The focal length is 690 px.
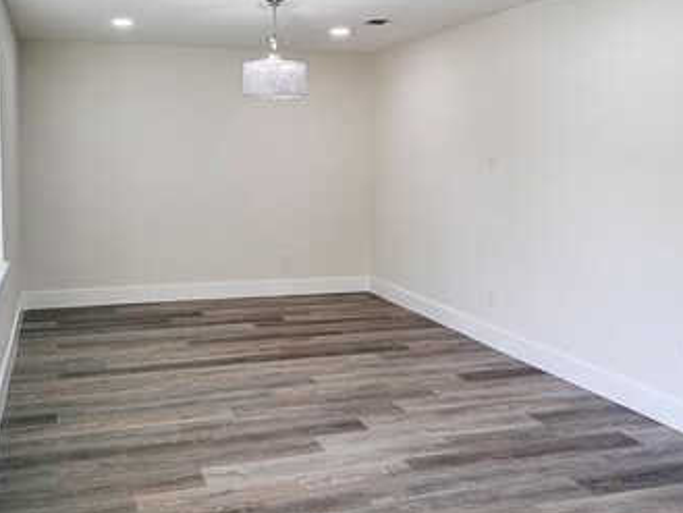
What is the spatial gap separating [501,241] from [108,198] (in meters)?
3.31

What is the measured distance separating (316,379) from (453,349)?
116 cm

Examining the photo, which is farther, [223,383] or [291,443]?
[223,383]

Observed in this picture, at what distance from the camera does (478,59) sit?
4958mm

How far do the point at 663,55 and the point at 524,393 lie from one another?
1.99m

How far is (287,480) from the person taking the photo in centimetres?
307

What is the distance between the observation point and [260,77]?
4.06 meters

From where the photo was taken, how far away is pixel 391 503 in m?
2.92

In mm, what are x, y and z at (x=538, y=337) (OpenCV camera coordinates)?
(1242, 496, 4678)

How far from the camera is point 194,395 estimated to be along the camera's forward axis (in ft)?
13.2

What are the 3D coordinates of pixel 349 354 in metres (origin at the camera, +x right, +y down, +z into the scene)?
(0.04, 0.65, 4.91)

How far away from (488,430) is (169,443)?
5.17 ft

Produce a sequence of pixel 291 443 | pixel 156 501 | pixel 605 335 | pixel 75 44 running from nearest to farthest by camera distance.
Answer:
pixel 156 501 → pixel 291 443 → pixel 605 335 → pixel 75 44

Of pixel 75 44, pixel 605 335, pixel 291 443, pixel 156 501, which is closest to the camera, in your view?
pixel 156 501

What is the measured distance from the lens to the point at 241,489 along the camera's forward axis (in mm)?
2985

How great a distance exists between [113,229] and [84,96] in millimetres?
1188

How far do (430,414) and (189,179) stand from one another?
333 centimetres

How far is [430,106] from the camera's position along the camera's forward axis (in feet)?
18.5

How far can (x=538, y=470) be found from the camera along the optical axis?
326 centimetres

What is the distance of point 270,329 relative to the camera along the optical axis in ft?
18.0

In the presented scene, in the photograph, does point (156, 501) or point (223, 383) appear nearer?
point (156, 501)

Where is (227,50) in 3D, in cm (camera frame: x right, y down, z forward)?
(-104, -187, 608)
